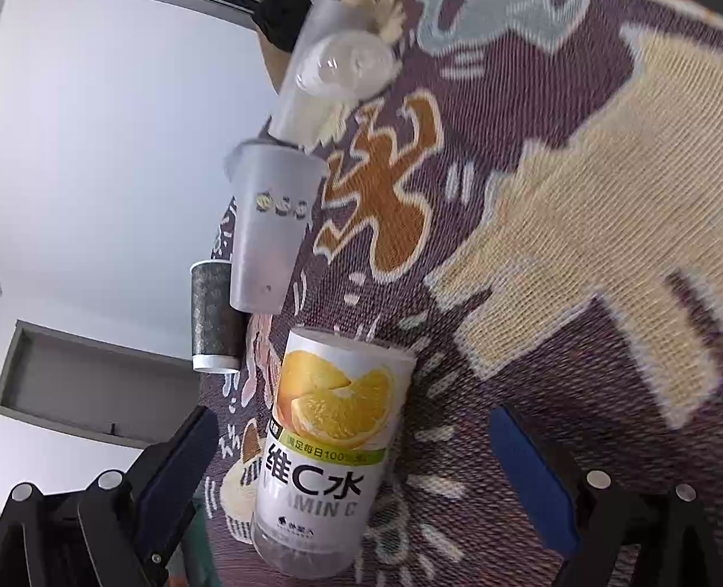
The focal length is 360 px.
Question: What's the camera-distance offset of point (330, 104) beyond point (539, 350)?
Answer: 24.7 cm

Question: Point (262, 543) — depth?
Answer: 14.6 cm

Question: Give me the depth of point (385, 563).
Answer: 15.4 cm

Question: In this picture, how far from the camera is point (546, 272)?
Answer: 12.9 cm

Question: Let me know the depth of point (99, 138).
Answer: 138.6 cm

